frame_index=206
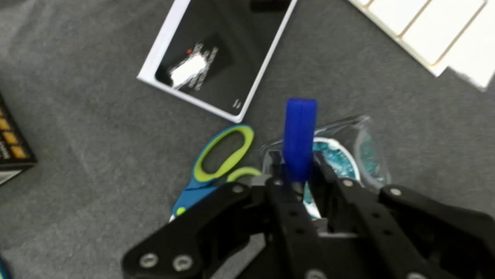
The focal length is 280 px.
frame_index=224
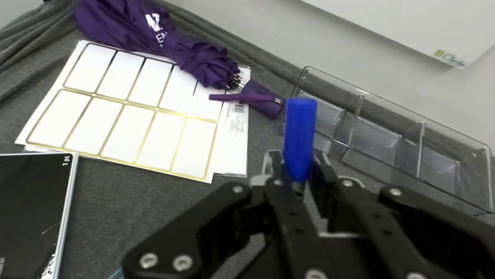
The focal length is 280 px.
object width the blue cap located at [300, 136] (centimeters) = 1.7
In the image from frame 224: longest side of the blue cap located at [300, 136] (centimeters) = 4.7
